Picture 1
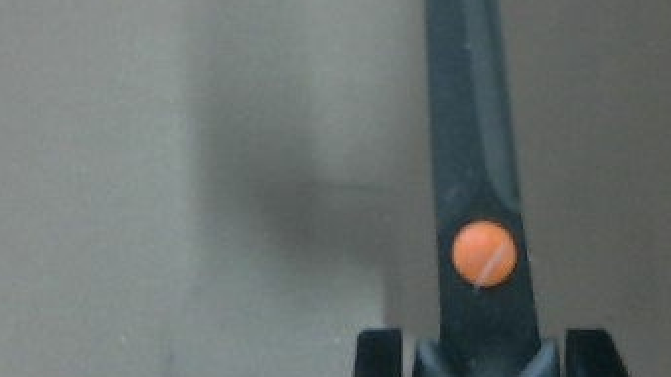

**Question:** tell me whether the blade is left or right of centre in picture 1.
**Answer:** right

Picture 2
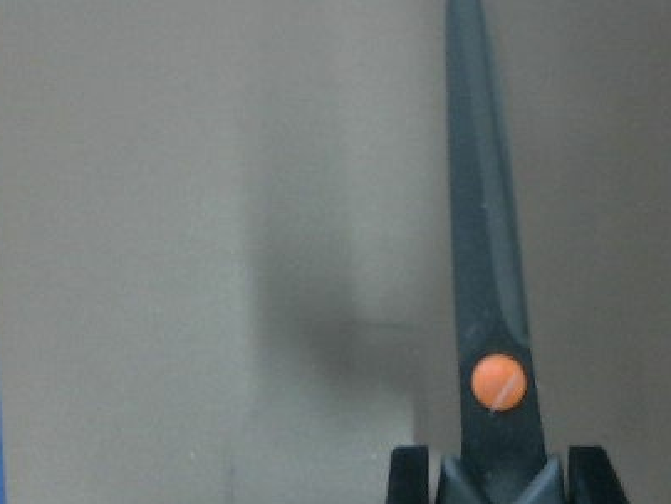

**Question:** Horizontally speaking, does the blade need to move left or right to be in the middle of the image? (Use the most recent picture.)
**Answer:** left

